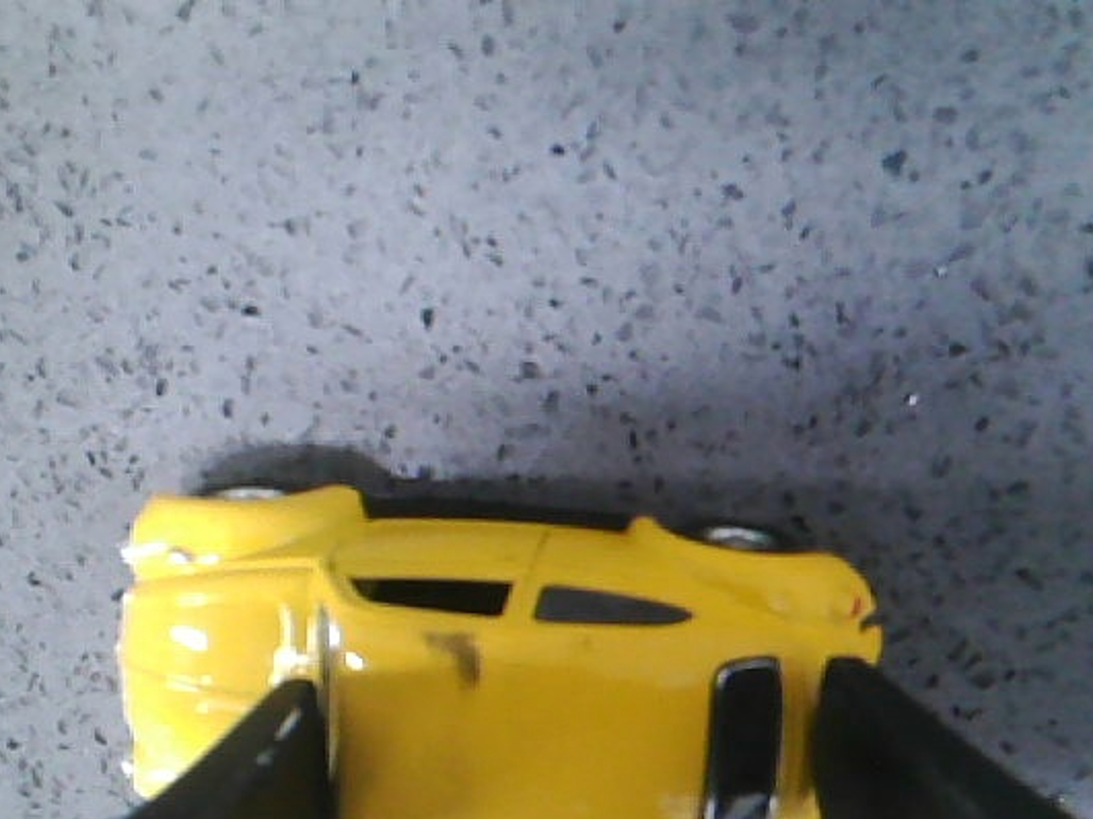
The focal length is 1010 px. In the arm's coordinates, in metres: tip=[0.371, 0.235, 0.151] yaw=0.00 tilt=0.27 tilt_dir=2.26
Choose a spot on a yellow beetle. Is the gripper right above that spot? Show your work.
Yellow beetle: at (567, 708)
Spot straight below the gripper: (590, 748)
Offset right in the image: about -0.001 m
Offset up in the image: about 0.007 m
Image right, in the arm's axes = (cos(yaw), sin(yaw)) = (cos(0.00), sin(0.00)) = (1.000, 0.000)
Image up, in the arm's axes = (-sin(yaw), cos(yaw)) = (0.000, 1.000)
Move = offset right * image right + offset up * image up = -0.001 * (1.000, 0.000) + 0.007 * (0.000, 1.000) = (-0.001, 0.007) m
New position = tip + move = (0.371, 0.235) + (-0.001, 0.007) = (0.370, 0.242) m
Length of the move = sqrt((-0.001)^2 + 0.007^2) = 0.007 m
Lined up (within 0.02 m)? 0.007 < 0.02, so yes
